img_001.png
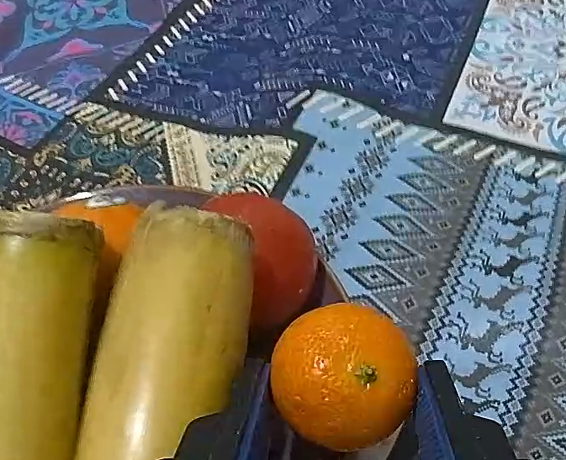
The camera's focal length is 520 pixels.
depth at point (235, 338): 123 mm
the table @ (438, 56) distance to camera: 274 mm
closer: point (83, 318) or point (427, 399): point (427, 399)
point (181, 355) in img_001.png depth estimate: 113 mm
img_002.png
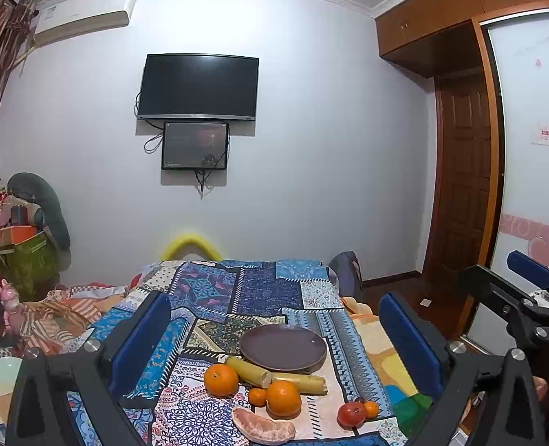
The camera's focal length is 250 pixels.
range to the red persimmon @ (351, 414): 296 mm
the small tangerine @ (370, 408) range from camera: 318 mm
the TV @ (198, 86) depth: 1286 mm
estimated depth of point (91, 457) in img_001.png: 102 mm
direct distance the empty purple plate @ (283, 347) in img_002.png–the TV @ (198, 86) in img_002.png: 1416 mm
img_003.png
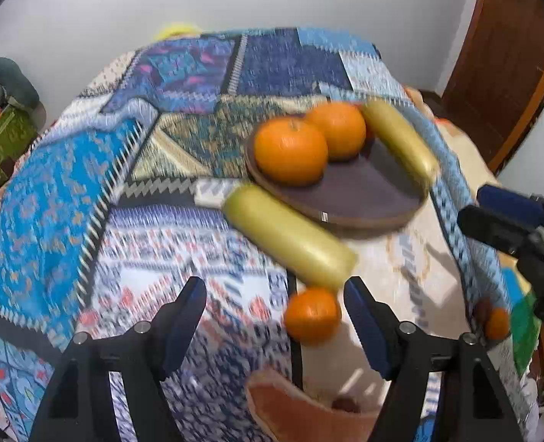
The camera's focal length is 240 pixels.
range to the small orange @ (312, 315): 131 mm
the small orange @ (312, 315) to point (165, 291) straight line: 105 mm
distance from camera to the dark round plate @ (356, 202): 198 mm
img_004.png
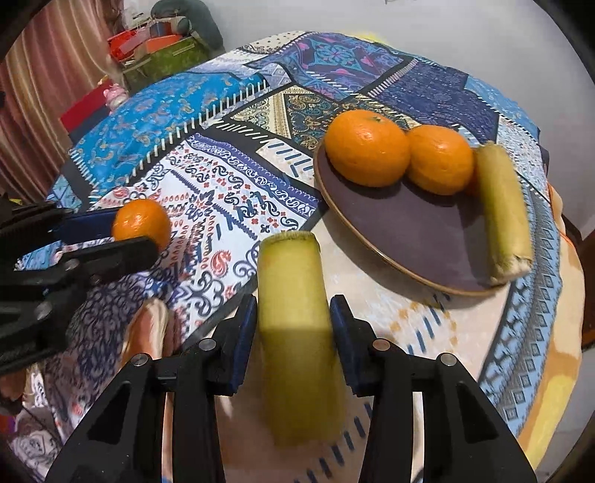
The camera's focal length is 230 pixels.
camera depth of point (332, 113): 237 mm
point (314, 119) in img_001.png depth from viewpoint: 255 mm
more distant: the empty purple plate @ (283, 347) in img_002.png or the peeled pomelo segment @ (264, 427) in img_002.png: the empty purple plate
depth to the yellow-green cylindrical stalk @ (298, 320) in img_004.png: 94 mm
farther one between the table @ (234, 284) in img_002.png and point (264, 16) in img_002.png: point (264, 16) in img_002.png
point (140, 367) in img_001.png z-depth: 111 mm
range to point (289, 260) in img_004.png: 110 mm
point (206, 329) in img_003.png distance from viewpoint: 143 mm
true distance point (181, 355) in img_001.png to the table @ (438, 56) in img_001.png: 232 mm
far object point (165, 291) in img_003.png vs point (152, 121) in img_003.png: point (152, 121) in img_003.png
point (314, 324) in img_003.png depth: 129 mm
